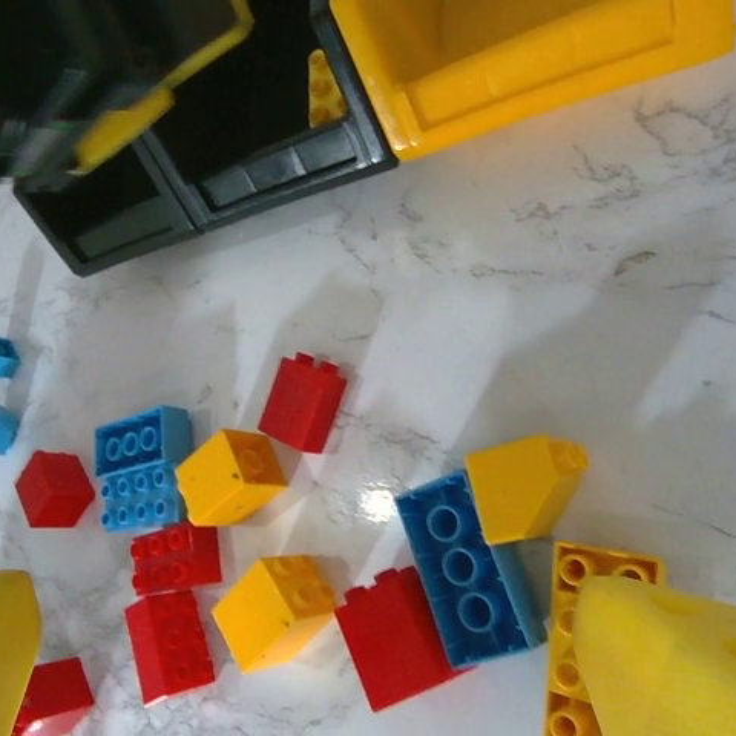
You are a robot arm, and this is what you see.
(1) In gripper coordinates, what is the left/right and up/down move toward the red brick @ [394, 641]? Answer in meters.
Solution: right by 0.031, then down by 0.106
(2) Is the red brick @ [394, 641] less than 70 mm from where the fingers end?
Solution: no
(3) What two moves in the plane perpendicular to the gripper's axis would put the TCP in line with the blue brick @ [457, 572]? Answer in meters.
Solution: right by 0.055, then down by 0.086
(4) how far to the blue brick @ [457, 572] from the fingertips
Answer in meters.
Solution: 0.143
